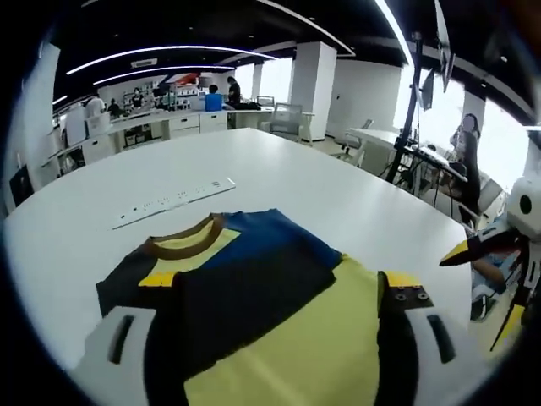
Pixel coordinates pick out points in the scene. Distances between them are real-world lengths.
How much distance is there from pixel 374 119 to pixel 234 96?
3551mm

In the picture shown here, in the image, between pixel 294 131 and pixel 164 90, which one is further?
pixel 164 90

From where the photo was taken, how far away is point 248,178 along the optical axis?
43.4 cm

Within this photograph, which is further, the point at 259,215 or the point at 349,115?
the point at 349,115

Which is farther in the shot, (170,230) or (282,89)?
(282,89)

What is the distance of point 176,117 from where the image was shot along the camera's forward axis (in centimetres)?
167.4

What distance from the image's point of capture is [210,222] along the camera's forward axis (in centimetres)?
27.4

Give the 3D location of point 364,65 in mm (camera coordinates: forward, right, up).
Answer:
(3237, 2232, 3481)

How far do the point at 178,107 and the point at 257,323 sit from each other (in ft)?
18.701

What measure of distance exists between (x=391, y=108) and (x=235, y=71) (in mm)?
5864

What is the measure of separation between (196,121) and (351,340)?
2324 millimetres

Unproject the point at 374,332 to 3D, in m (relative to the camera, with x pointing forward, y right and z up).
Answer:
(0.140, 0.111, -0.152)

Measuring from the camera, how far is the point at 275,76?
483.3 cm

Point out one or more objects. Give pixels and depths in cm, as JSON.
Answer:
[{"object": "collar", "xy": [182, 237], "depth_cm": 24.2}]

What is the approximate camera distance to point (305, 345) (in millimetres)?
134

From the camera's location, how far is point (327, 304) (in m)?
0.178

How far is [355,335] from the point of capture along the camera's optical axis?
0.141 meters

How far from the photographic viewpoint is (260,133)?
91.2 cm
